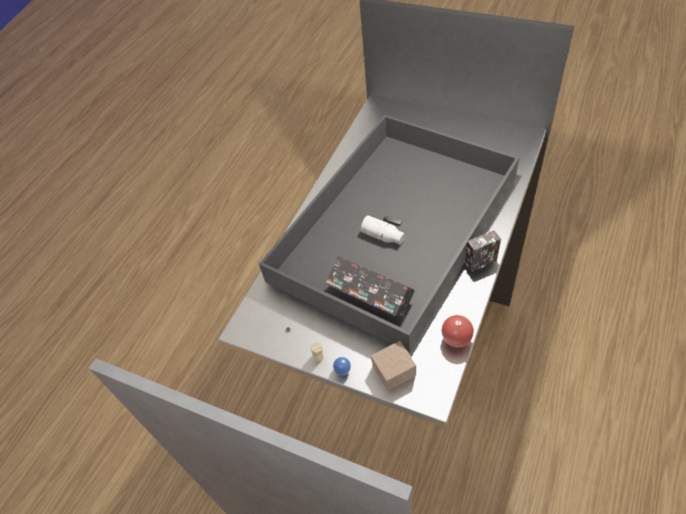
[request] what is distance of the cylinder seen at x=317, y=351 to the camera
[reply] About 4 feet
[request] Range to the box seen at x=370, y=287?
[reply] About 4 feet
[request] Relative to the camera, is pixel x=336, y=244 nearer than pixel x=406, y=336? Answer yes or no.
[reply] No
[request] How much greater is the camera distance to pixel x=359, y=188 than to pixel x=353, y=289?
[reply] About 1 foot
[request] Looking at this photo, what's the depth of the ball seen at x=341, y=366?
[reply] About 4 feet
[request] i need the depth for pixel x=410, y=223
[reply] About 5 feet
[request] As seen in the photo, which lies farther from the camera: pixel x=249, y=282 or pixel x=402, y=244?
[reply] Pixel x=249, y=282
